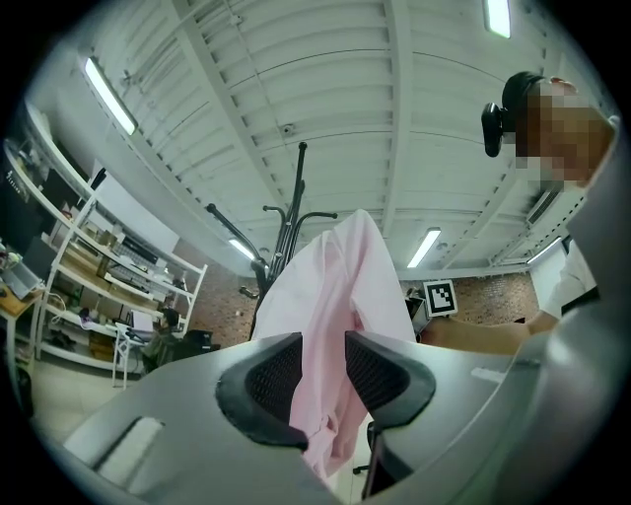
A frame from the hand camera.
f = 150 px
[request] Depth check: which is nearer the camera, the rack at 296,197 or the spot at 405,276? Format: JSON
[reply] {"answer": "rack at 296,197"}
